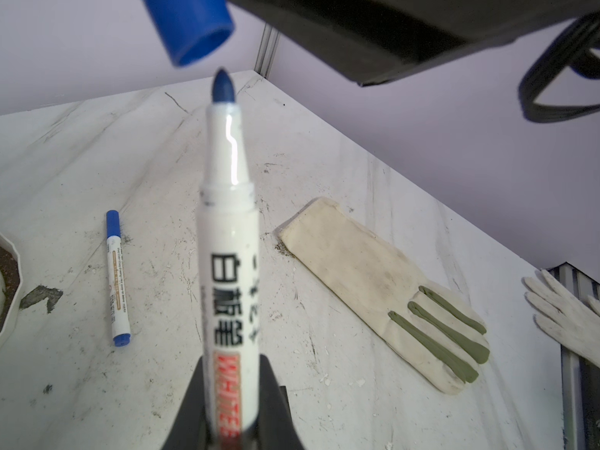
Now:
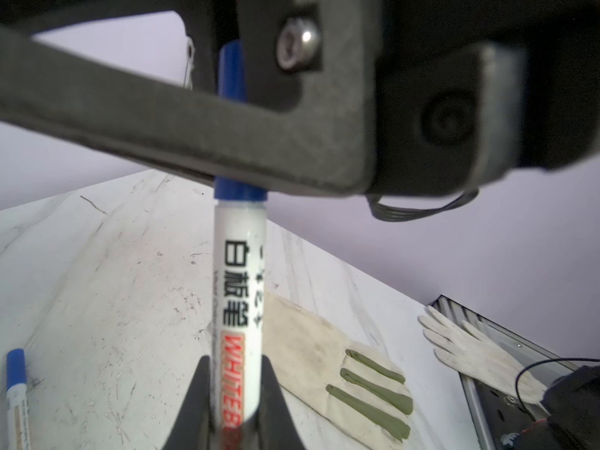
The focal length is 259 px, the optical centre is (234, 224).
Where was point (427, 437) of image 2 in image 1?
[496, 390]
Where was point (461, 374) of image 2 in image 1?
[564, 348]
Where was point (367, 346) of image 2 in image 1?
[447, 289]
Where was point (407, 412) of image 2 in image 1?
[479, 361]
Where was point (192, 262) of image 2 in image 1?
[265, 171]
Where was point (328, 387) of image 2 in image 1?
[391, 313]
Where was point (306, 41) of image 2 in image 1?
moved
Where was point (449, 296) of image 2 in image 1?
[576, 266]
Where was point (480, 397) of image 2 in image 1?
[582, 376]
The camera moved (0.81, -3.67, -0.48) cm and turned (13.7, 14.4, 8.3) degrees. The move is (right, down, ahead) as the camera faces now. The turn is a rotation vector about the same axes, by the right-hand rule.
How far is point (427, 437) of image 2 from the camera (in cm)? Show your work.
Match in image 1: (496, 390)
Lens distortion: small, but non-square pixels can throw off triangulation
Depth: about 30.6 cm
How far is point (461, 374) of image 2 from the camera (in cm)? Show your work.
Match in image 1: (564, 348)
Lens distortion: small, but non-square pixels can throw off triangulation
Depth: about 40.4 cm
